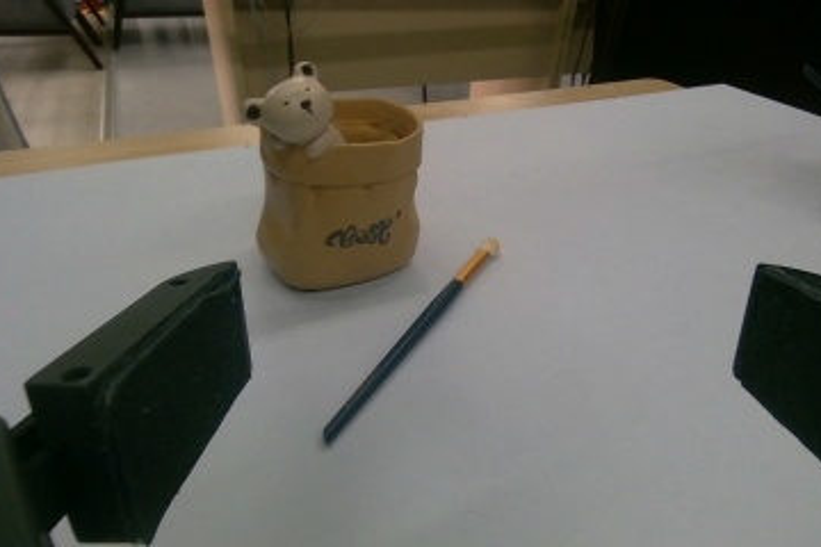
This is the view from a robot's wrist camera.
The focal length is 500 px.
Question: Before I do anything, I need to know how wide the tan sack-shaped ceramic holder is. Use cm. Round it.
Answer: Approx. 7cm

